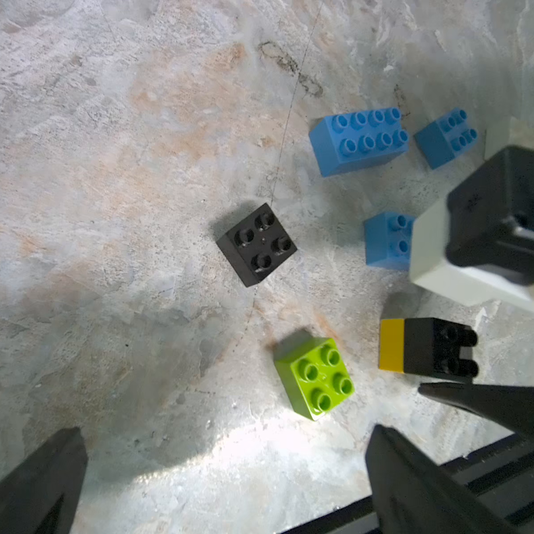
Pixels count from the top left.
Across and up/down, how far is the black square brick at (257, 243) from where the TCP is pointing? I need it in cm. 1.8 right and 2.6 up
Closer to the TCP: the lime green brick at (313, 376) or the long blue brick at (359, 138)? lime green brick
How far forward, along the gripper's axis, is the black square brick at (257, 243) from the tips of the jaws? I need it in cm. Just the number. 9.2
